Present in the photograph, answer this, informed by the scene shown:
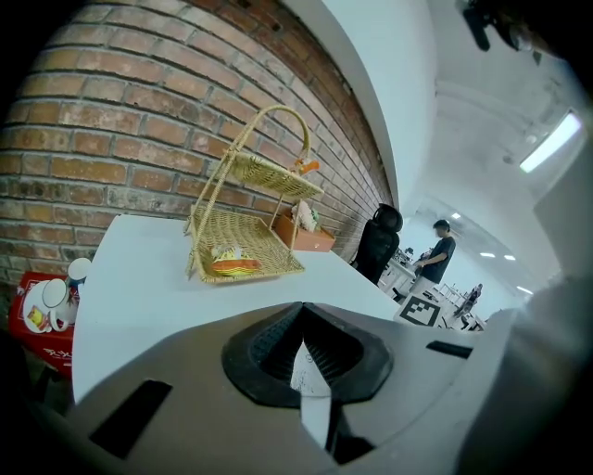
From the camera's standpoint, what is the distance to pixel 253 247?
14.17 inches

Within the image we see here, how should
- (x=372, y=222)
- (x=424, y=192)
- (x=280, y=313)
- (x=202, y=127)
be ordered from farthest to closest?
1. (x=424, y=192)
2. (x=372, y=222)
3. (x=202, y=127)
4. (x=280, y=313)

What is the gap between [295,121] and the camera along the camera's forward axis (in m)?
0.391

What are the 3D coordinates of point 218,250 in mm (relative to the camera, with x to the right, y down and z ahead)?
(-154, 28, 245)

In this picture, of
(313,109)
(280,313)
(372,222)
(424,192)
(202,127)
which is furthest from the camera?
(424,192)

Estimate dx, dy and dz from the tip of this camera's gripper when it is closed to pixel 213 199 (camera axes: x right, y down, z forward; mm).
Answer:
(-137, -107, 79)

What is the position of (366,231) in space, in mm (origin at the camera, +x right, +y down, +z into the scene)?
(584, -34, 1145)

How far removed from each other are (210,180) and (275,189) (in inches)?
5.48

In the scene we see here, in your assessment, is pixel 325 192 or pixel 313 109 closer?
pixel 313 109

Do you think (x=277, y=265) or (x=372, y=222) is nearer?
(x=277, y=265)

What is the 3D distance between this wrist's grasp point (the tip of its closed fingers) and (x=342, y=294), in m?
0.326

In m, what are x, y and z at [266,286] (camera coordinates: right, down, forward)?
(-0.070, 0.110, 0.287)

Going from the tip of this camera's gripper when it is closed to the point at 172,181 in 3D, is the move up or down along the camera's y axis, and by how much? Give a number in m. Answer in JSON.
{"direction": "up", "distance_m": 0.188}

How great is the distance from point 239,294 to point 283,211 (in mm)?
406

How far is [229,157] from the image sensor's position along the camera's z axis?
0.711ft

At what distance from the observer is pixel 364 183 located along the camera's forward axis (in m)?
0.943

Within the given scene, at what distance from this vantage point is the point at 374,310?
377 millimetres

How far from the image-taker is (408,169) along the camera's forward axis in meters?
1.108

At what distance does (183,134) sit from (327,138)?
512 millimetres

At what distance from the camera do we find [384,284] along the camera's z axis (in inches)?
116.38

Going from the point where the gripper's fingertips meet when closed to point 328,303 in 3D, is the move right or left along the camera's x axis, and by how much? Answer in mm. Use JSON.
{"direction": "right", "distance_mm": 65}

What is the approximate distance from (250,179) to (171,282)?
0.688 ft

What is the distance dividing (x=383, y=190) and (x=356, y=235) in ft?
1.811

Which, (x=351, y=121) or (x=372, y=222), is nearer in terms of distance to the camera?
(x=351, y=121)

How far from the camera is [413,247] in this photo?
168.14 inches

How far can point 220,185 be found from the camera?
0.617 feet

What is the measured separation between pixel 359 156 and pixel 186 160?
0.835 m
